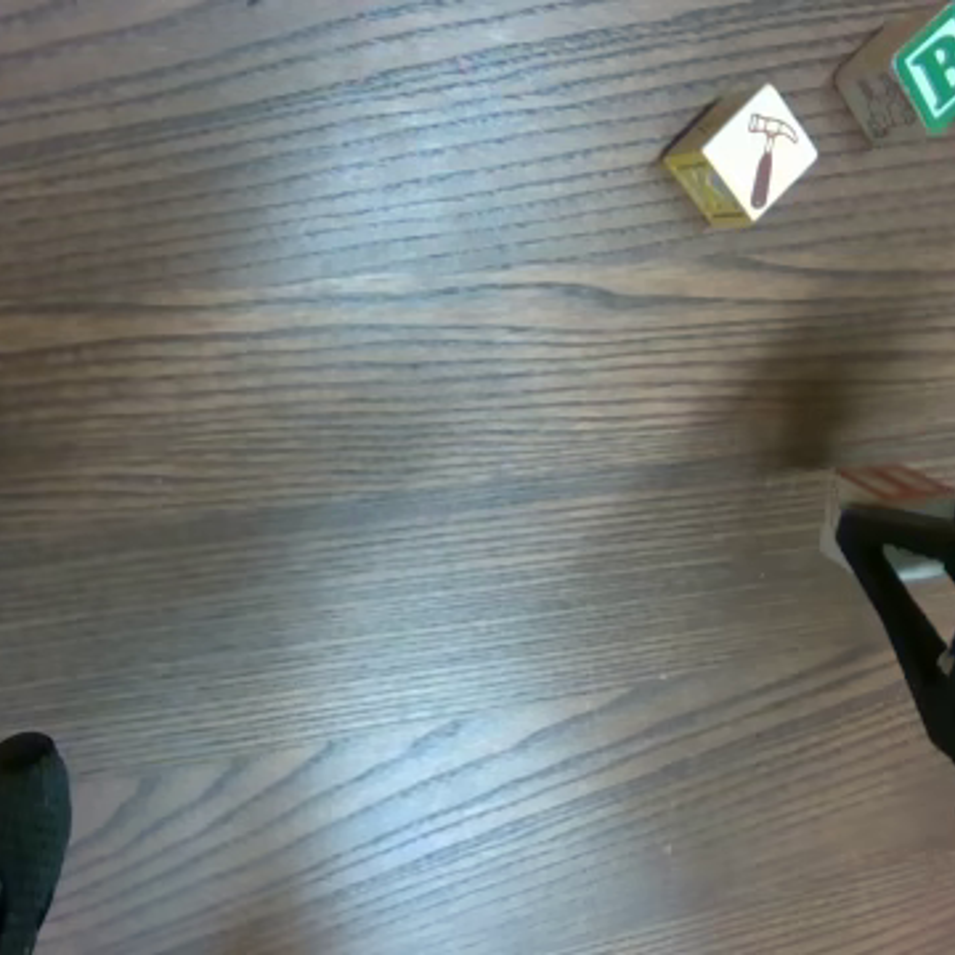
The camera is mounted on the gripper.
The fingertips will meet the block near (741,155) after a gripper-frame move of 2.9 inches right, 1.8 inches up and 8.3 inches forward.
